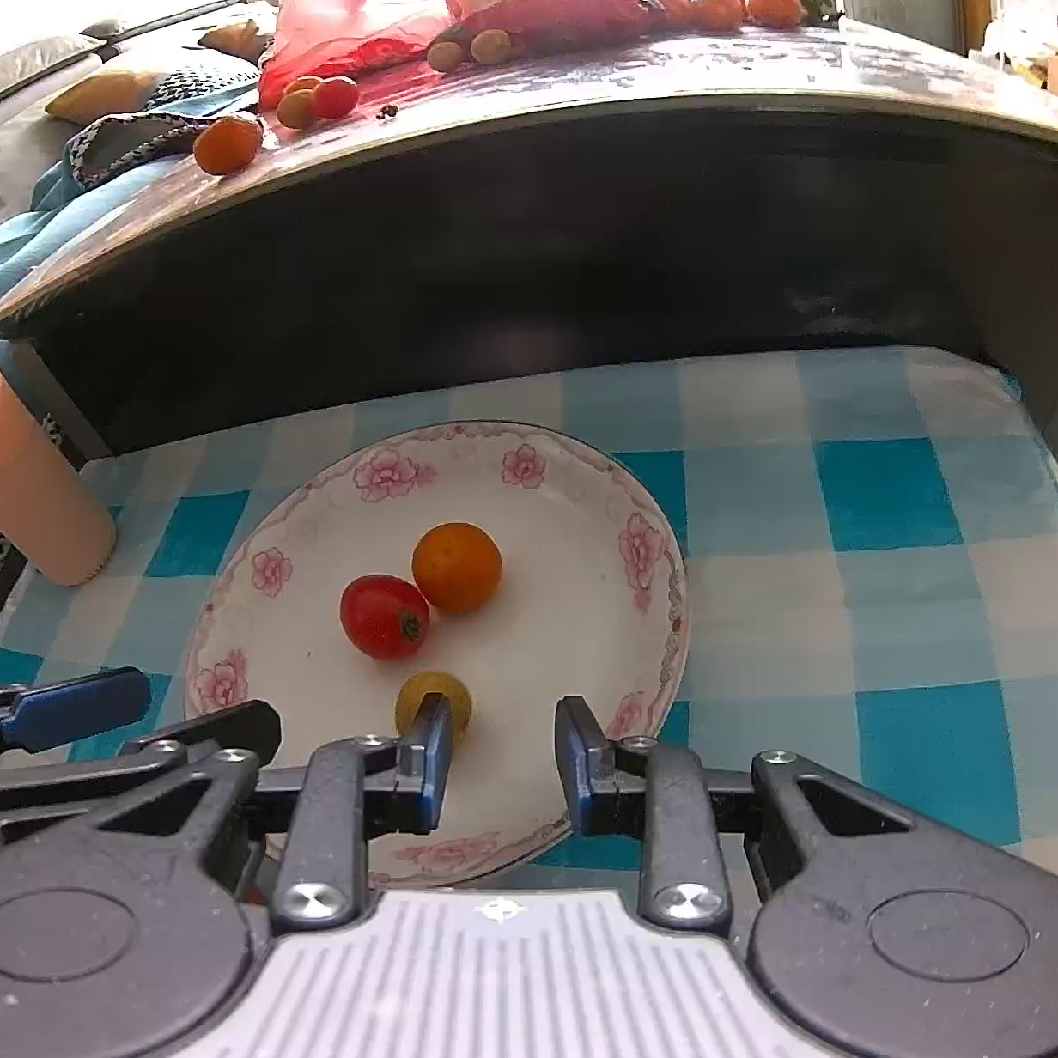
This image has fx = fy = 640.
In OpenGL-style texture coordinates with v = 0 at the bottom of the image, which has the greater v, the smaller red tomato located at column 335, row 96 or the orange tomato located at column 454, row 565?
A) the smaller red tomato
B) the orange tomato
A
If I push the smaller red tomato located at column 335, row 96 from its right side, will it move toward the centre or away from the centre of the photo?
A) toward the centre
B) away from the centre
B
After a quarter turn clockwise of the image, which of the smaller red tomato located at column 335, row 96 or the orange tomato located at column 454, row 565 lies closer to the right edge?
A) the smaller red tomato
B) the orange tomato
A
